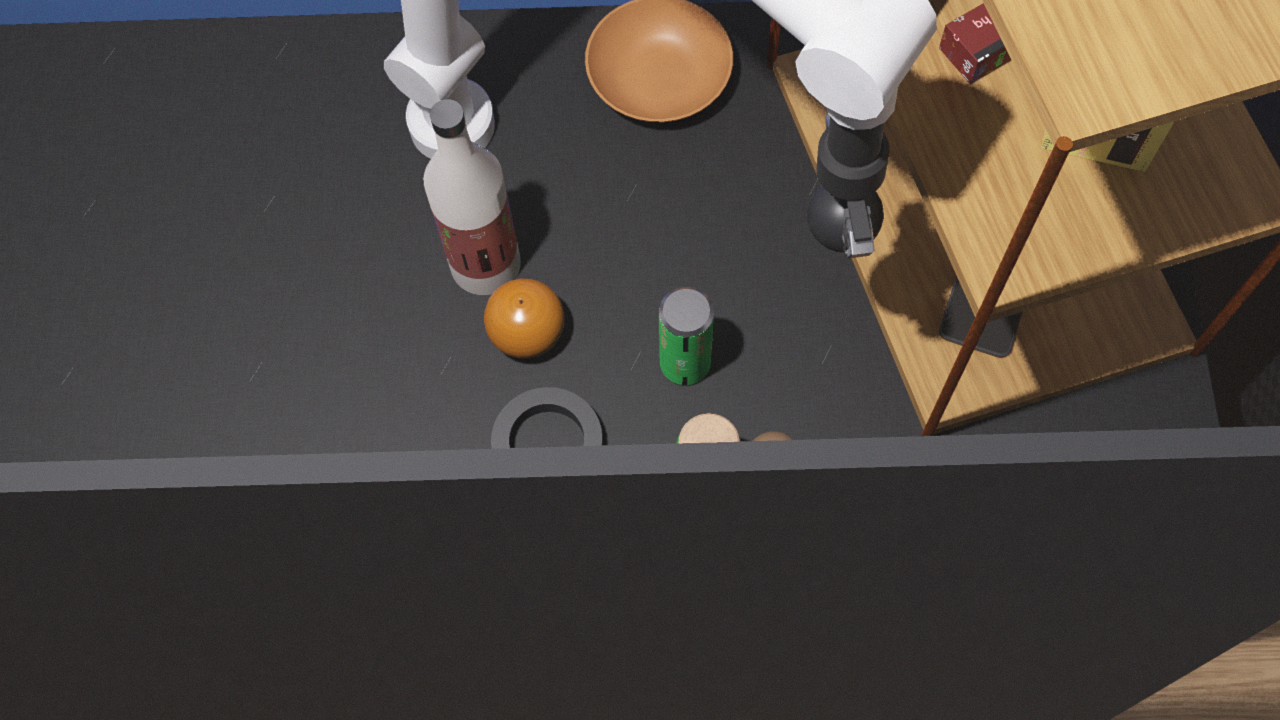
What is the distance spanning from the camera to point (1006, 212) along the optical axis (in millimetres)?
1284

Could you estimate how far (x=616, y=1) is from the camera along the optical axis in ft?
7.27

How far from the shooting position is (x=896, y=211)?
160.3cm

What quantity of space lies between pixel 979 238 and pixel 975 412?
0.953ft

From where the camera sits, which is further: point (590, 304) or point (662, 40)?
point (662, 40)

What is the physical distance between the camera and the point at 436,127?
132.7 cm

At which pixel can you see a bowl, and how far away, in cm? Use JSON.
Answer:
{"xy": [659, 59], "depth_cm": 169.7}

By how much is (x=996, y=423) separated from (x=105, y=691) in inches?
38.88

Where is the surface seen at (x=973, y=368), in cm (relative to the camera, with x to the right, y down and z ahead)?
(34.2, 0.9, 153.2)

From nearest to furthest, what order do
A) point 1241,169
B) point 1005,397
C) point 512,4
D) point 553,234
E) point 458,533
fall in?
1. point 458,533
2. point 1241,169
3. point 1005,397
4. point 553,234
5. point 512,4

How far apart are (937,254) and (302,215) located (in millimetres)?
688

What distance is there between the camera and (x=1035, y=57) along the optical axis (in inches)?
39.84

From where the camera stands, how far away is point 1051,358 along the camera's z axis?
1.53 m

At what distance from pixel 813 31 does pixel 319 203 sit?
0.75m

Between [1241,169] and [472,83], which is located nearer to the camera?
[1241,169]

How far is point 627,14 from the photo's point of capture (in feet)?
5.54

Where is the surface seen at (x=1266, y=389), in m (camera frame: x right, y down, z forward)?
(0.709, 0.033, 1.689)

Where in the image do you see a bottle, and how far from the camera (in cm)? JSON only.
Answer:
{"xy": [470, 205], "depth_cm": 141.6}

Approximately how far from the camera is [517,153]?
5.440 feet
